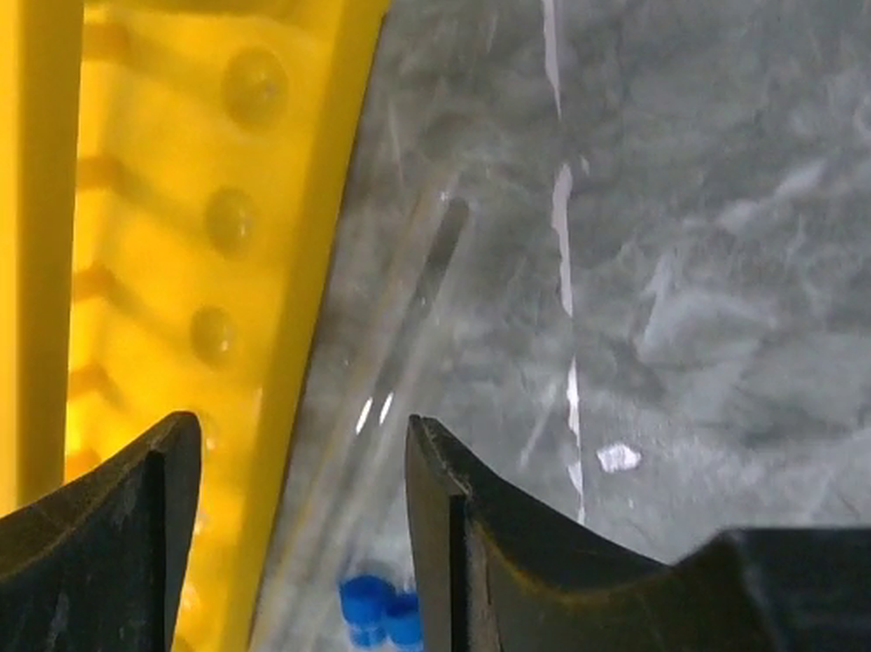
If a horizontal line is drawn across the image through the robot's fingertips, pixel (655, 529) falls below it.
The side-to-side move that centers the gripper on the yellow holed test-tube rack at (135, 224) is 0.045 metres to the left.
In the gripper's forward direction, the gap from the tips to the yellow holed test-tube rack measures 0.068 metres.
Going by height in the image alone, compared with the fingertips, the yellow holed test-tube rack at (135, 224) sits higher.
